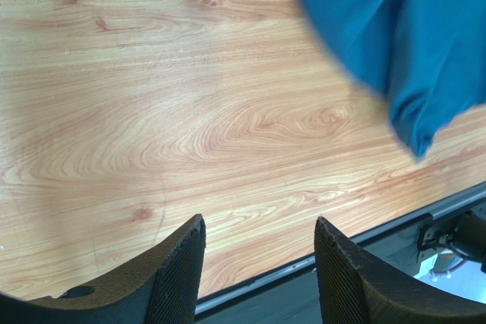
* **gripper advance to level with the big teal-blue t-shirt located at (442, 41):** 26 cm
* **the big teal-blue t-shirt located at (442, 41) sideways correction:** 19 cm to the right
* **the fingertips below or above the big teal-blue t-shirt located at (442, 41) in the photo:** below
